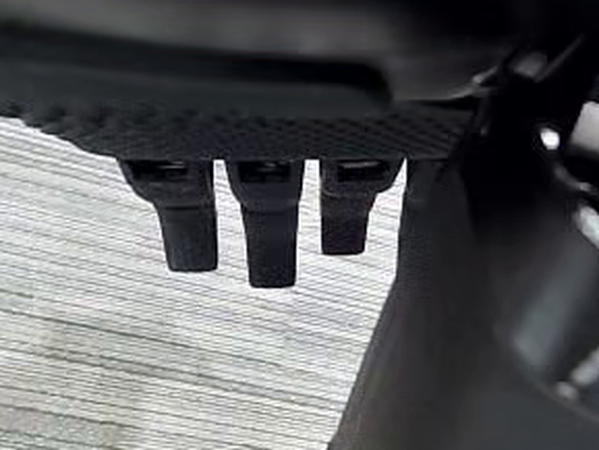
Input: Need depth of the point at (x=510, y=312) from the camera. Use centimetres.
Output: 6.0 cm.
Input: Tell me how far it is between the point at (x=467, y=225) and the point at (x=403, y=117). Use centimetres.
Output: 1.9 cm.
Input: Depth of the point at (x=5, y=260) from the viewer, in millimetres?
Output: 591 mm.
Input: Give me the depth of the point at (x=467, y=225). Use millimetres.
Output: 65 mm.
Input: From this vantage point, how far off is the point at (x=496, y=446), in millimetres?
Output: 64 mm.
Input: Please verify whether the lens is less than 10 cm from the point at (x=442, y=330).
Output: Yes.
